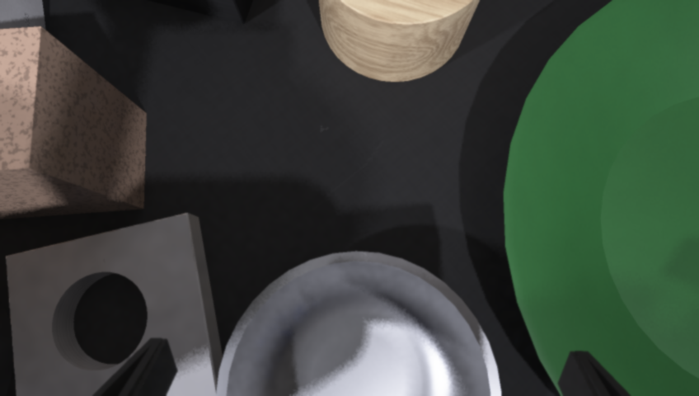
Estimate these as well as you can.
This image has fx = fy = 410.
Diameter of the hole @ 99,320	1.2 in
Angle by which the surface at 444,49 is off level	90 deg
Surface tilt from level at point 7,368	84 deg
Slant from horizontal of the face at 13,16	90 deg
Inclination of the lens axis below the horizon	78 deg
